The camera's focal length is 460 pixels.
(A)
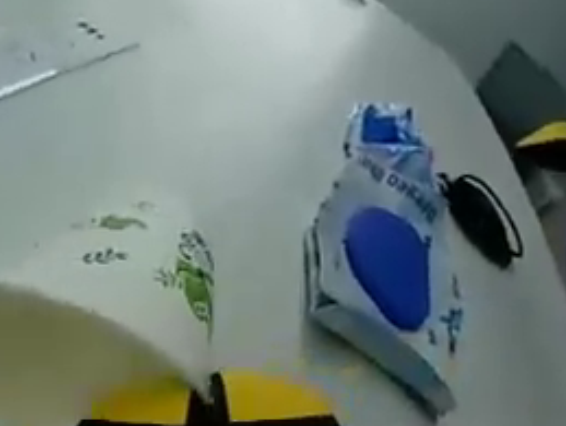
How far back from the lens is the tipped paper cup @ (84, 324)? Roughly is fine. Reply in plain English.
90 millimeters.
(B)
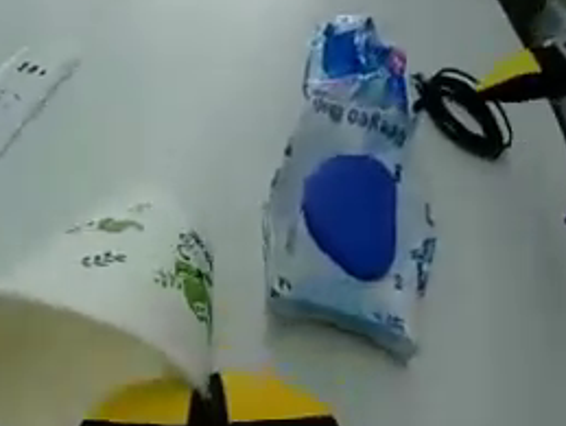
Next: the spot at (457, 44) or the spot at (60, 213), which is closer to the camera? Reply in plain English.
The nearer one is the spot at (60, 213).
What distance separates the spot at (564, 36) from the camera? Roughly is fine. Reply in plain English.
252 millimeters from the camera.
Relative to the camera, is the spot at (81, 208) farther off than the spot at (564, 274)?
Nope
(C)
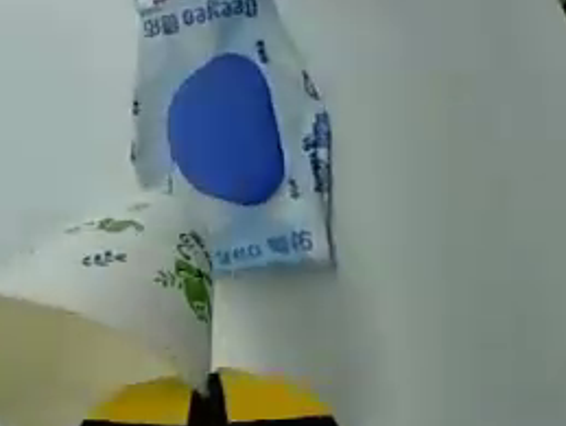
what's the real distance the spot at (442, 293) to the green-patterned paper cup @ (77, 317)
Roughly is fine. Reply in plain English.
roughly 257 millimeters
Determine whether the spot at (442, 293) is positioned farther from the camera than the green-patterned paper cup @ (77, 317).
Yep
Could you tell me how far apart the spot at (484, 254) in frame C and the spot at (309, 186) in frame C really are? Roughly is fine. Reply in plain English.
Close to 132 millimeters.
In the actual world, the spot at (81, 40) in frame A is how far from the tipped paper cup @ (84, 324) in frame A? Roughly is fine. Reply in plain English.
About 290 millimeters.
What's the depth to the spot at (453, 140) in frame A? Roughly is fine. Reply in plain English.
Estimated at 695 millimeters.
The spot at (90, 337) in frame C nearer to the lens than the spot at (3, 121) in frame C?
Yep
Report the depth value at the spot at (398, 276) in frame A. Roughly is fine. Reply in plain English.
It's roughly 300 millimeters from the lens.
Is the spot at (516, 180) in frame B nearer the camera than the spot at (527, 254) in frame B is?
Nope
